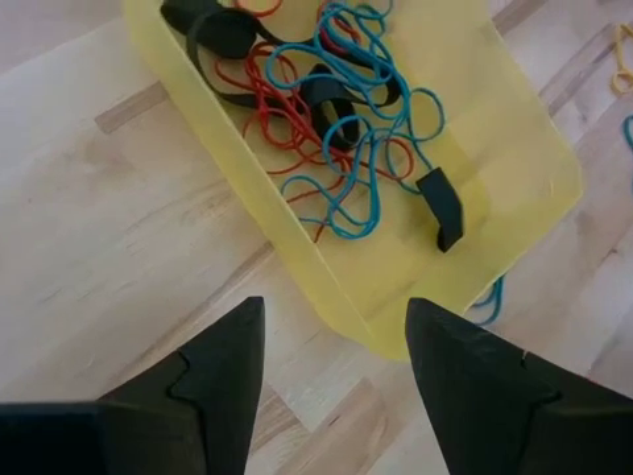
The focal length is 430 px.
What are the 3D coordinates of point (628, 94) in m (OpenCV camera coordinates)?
(0.298, -0.137, 0.418)

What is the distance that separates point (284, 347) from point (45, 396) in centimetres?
12.5

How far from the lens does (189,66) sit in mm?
190

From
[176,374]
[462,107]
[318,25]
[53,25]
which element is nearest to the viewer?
[176,374]

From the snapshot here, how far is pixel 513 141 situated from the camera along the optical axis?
311mm

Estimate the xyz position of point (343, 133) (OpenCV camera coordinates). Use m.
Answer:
(0.017, -0.066, 0.276)

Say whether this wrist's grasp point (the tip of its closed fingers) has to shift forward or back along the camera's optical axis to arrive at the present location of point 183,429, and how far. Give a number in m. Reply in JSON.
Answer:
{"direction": "back", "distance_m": 0.059}

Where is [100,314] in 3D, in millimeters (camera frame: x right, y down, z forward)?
(-113, 40, 217)

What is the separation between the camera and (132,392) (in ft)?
0.19

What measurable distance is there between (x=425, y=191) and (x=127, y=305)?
0.646 feet

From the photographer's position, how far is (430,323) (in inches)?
3.58

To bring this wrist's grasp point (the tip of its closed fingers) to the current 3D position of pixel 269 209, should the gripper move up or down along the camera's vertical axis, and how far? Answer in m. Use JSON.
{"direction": "up", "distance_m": 0.035}

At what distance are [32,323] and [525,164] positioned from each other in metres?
0.33

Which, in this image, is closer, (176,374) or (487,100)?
(176,374)

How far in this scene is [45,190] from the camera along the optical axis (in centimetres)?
21.7

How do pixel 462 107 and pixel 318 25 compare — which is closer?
pixel 318 25

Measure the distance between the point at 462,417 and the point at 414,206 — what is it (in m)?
0.23

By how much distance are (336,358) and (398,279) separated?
6.8 cm

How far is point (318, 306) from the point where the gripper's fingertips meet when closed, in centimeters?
15.3

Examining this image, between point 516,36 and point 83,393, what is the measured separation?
16.41 inches

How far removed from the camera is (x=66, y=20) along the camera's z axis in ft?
0.77

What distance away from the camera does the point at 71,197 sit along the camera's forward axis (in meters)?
0.22

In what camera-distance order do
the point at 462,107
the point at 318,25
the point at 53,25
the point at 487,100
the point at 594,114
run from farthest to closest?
the point at 594,114 → the point at 462,107 → the point at 487,100 → the point at 318,25 → the point at 53,25

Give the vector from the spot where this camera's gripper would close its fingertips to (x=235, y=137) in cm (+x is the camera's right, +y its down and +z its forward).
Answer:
(-4.3, -6.6, 8.8)

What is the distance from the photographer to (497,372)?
68 millimetres

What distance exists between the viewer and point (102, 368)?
213 mm

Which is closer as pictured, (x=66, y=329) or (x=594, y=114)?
(x=66, y=329)
